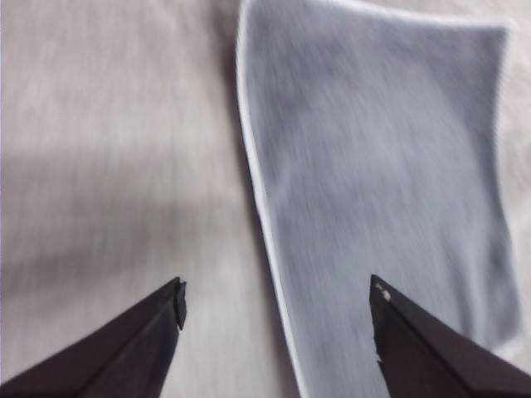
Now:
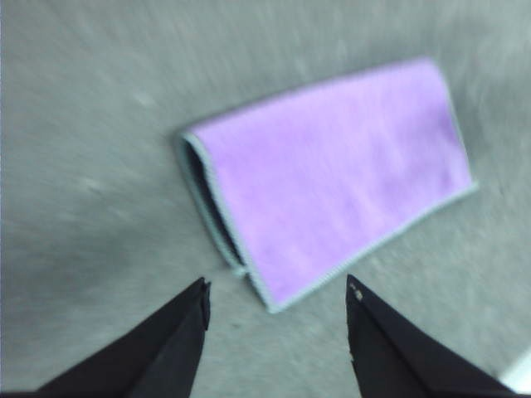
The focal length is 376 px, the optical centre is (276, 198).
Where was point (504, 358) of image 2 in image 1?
out of view
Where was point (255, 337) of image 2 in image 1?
out of view
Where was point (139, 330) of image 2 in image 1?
on the gripper
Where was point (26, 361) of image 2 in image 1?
out of view
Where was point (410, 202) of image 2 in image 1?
hidden
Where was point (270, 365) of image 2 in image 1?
out of view
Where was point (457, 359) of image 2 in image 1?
on the gripper
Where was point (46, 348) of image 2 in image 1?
out of view
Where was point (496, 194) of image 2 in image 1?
out of view
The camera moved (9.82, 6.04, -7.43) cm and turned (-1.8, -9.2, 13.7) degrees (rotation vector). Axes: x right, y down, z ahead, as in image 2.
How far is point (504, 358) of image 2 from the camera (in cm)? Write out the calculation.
In image 1: out of view, so can't triangulate
Depth by eye ~ 32.3 cm
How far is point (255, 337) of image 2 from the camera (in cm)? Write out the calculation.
In image 1: out of view, so can't triangulate
Depth by eye ~ 25.3 cm
